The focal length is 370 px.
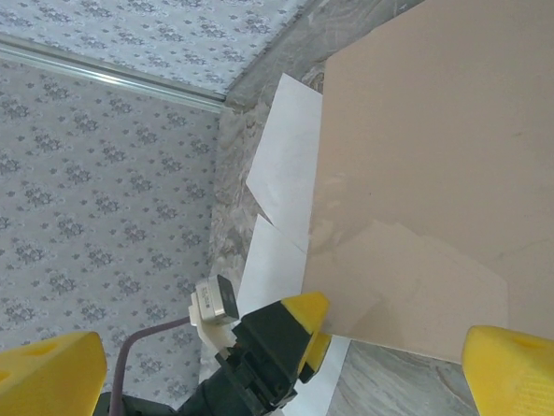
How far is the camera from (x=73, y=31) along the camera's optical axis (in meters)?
0.706

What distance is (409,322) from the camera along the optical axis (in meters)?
0.314

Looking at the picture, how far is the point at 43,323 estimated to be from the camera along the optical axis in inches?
28.62

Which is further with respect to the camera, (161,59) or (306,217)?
(161,59)

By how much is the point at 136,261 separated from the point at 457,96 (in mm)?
731

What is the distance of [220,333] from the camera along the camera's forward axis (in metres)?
0.326

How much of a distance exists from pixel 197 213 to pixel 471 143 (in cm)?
71.0

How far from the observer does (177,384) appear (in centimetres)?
83.3

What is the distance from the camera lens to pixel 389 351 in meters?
0.342

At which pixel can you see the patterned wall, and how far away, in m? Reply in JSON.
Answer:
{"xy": [93, 123], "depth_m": 0.813}

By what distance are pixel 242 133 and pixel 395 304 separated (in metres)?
0.521

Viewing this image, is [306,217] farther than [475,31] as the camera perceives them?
Yes

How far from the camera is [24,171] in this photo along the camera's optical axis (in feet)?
2.435

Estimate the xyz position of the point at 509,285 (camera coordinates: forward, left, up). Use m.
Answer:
(0.249, -0.161, -0.054)

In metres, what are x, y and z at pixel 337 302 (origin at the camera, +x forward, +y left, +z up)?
(0.376, -0.063, -0.097)

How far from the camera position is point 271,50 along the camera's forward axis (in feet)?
2.223

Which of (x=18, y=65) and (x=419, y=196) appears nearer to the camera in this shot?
(x=419, y=196)

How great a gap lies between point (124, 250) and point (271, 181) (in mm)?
413
